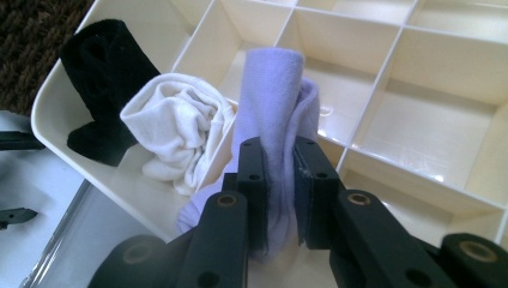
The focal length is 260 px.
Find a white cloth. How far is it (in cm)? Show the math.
Pixel: (176, 117)
Edge pixels: (127, 103), (216, 149)
Span in pixels = √((216 − 127)² + (149 − 103)²) = 100 px
Actual span ≈ 5.2 cm
Distance from the camera = focal length × actual span ÷ span in pixels = 260 × 5.2 ÷ 100 = 13.5 cm
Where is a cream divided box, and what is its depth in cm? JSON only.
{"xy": [406, 64], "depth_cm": 14.2}
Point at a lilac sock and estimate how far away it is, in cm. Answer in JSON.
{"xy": [277, 115], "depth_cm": 9.2}
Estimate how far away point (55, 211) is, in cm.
23.2
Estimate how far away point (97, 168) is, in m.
0.138
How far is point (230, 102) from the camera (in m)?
0.140
